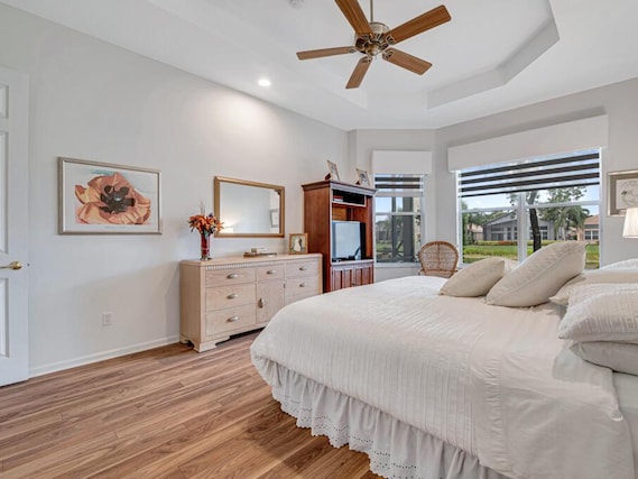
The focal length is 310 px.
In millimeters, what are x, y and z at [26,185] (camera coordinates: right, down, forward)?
(-2218, -410, 2478)

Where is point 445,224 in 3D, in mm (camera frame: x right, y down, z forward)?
(2029, -233, 4896)

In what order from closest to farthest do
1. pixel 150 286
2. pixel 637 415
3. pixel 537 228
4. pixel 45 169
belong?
1. pixel 637 415
2. pixel 45 169
3. pixel 150 286
4. pixel 537 228

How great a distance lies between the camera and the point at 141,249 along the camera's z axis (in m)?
3.10

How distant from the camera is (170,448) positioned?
165 cm

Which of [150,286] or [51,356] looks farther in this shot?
[150,286]

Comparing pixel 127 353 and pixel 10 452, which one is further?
pixel 127 353

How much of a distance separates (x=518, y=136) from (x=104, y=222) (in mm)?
4910

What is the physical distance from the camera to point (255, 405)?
6.66 feet

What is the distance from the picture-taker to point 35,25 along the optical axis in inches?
102

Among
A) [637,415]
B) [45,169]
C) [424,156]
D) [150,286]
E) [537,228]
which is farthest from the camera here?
[424,156]

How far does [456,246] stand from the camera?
15.7ft

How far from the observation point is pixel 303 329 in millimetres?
1698

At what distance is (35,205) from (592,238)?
5703mm

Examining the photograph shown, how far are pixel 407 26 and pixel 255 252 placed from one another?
2.66 metres

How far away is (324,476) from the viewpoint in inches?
55.2

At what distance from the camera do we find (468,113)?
4.37 m

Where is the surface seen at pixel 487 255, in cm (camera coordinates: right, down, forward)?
(257, 24, 464)

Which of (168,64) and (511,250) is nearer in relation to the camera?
(168,64)

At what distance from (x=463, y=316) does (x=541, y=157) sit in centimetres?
365

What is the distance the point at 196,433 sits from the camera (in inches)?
69.2

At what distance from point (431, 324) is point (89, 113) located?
3.24 meters

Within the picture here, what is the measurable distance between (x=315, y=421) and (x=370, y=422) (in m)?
0.35
